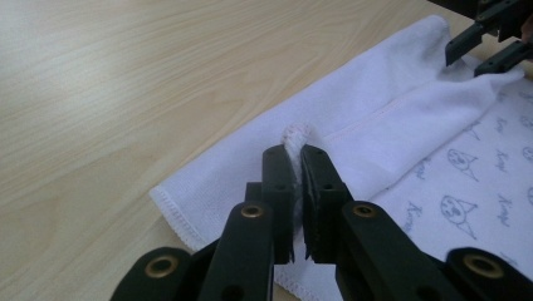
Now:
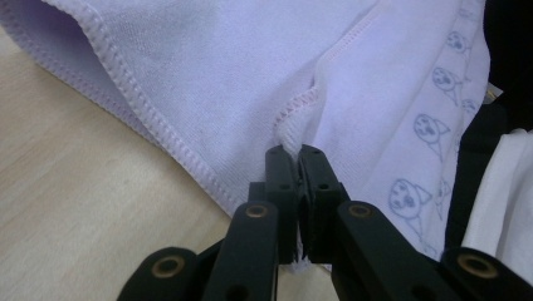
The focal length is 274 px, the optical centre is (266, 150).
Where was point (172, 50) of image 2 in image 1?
hidden
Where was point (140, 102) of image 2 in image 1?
hidden
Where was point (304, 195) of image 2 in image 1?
on the gripper
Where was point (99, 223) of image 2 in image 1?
out of view
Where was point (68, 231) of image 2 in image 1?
out of view
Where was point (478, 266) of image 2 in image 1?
on the gripper
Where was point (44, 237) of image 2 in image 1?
out of view
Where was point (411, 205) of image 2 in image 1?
moved
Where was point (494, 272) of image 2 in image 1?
on the gripper
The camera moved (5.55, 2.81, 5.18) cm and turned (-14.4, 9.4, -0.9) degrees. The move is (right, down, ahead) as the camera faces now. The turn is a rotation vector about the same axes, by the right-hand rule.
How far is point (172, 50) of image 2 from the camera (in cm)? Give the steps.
Match in image 1: hidden, so can't triangulate
Depth by eye: about 13.1 cm
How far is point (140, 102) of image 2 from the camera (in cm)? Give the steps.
Match in image 1: hidden, so can't triangulate
Depth by eye: about 11.0 cm
